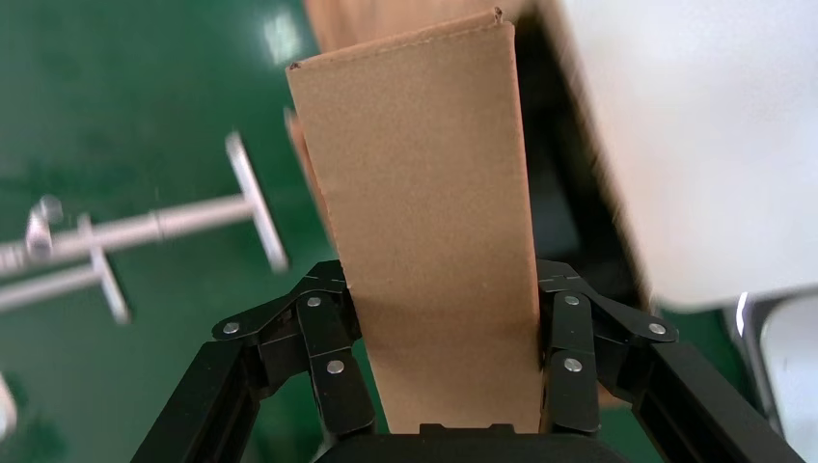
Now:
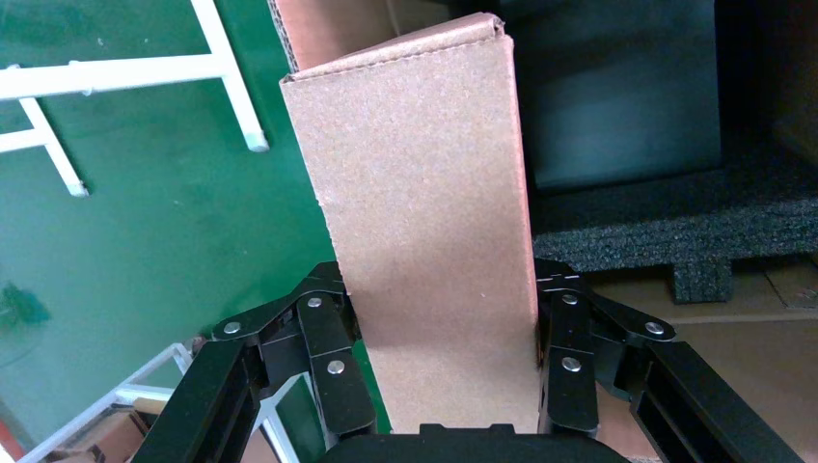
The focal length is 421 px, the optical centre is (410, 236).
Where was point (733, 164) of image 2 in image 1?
[584, 255]
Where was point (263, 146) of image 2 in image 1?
[283, 268]
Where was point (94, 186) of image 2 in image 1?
[135, 315]
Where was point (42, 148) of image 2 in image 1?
[95, 286]
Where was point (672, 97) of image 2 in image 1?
[538, 220]
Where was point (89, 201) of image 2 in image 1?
[129, 328]
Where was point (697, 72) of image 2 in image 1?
[547, 206]
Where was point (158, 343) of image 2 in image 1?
out of view
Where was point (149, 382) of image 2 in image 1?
out of view
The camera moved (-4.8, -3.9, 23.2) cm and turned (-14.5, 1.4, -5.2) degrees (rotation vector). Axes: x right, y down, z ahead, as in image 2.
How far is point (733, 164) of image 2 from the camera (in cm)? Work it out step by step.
In image 1: (584, 255)
Lens distortion: small
Corrected for the turn = (584, 255) rotated by (14.5, -1.4, 5.2) degrees = (577, 163)
Disparity in x = 577 - 733 = -156 px
Pixels from centre = 577 - 410 = 167 px
Depth = (focal length · move right - pixels from centre · move ahead) / disparity = (421 · (-4.8) - 167 · 23.2) / (-156) = (-2020.8 - 3874.4) / (-156) = -5895.2 / (-156) = 37.8 cm
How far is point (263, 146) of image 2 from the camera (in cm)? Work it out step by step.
In image 1: (283, 268)
Lens distortion: small
Corrected for the turn = (283, 268) rotated by (14.5, -1.4, 5.2) degrees = (272, 148)
Disparity in x = 272 - 263 = 9 px, too small to triangulate
Depth ≈ 127.7 cm
